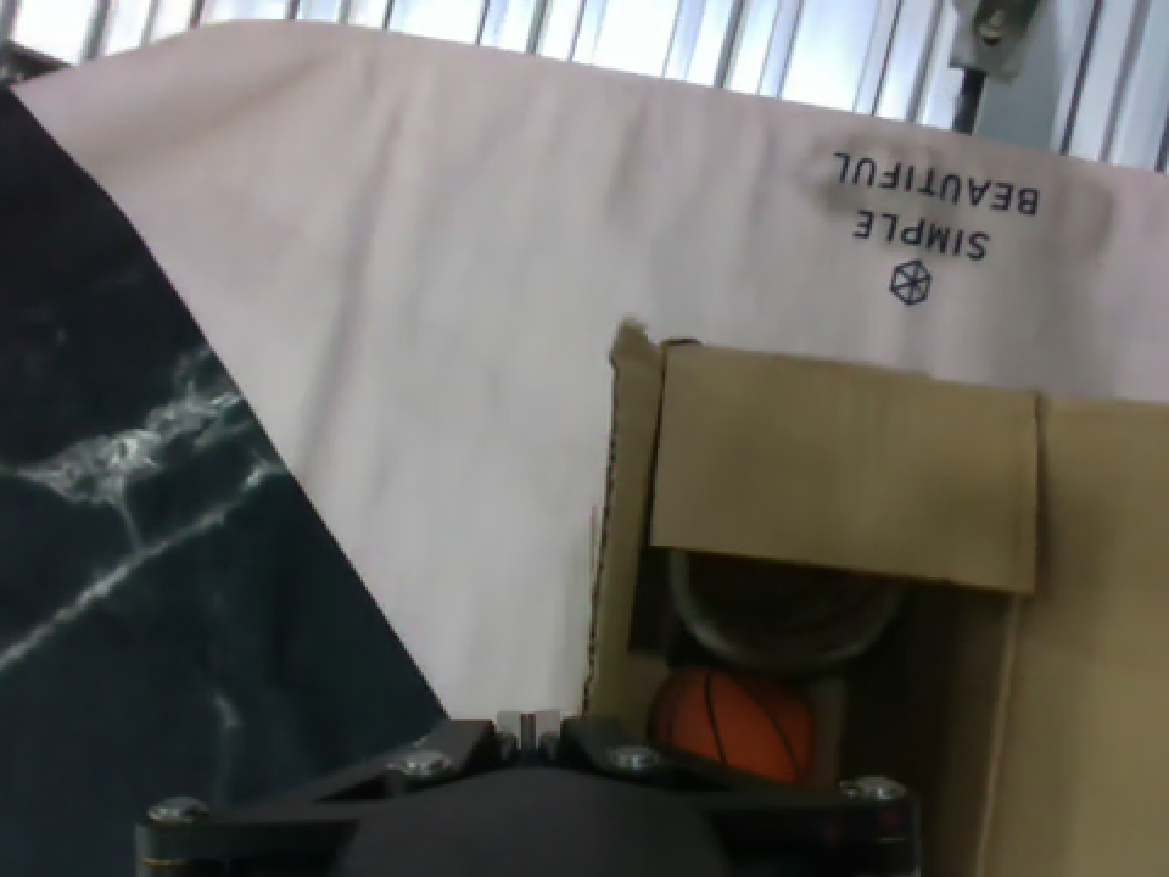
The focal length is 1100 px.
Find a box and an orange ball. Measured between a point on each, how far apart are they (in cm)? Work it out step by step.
Box: at (1058, 512), depth ~ 29.9 cm
Orange ball: at (726, 717), depth ~ 38.8 cm
Offset in the image plane ~ 10.9 cm
Depth offset = 38.8 - 29.9 = 8.9 cm
Distance = sqrt(offset in the image plane**2 + depth offset**2) = sqrt(10.9**2 + 8.9**2) = 14.1 cm
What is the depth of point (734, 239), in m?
0.450
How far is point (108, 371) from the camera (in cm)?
45.6
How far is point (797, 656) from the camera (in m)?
0.387
